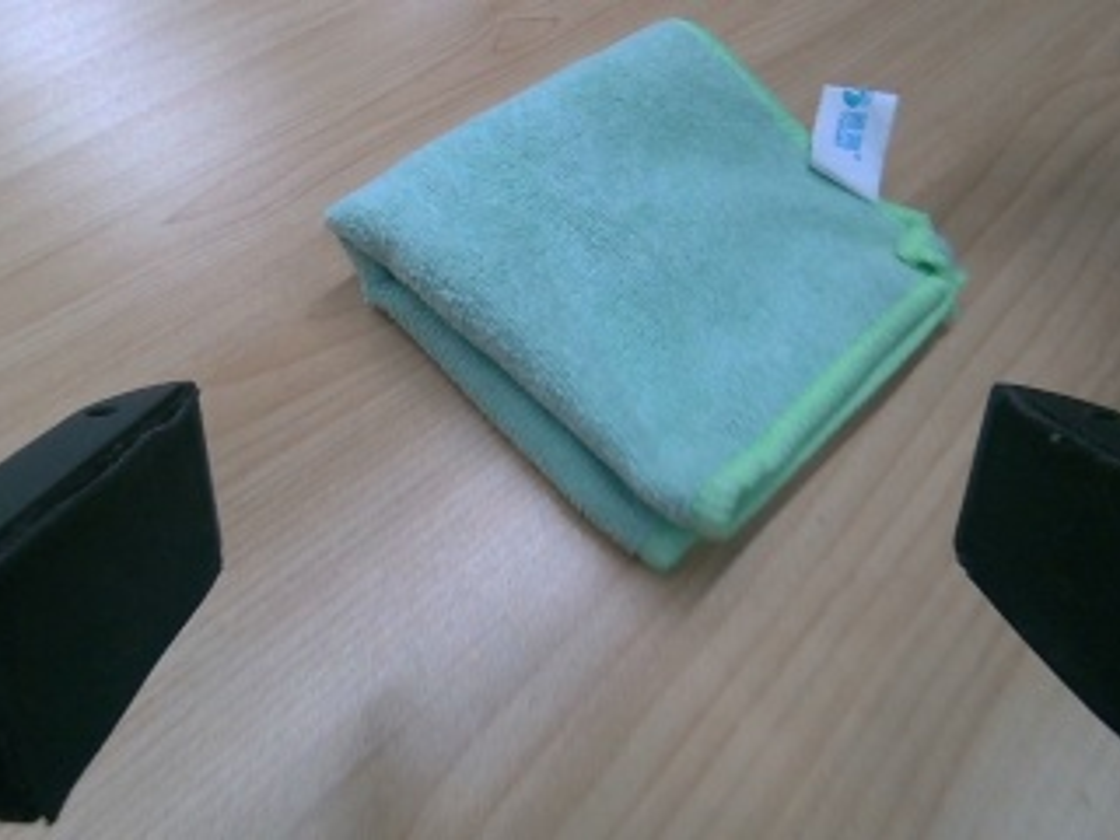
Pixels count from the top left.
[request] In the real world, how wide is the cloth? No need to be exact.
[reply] about 5 in
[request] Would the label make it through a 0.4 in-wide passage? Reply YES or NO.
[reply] NO
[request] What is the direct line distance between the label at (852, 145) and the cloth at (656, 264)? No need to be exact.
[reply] about 3 in
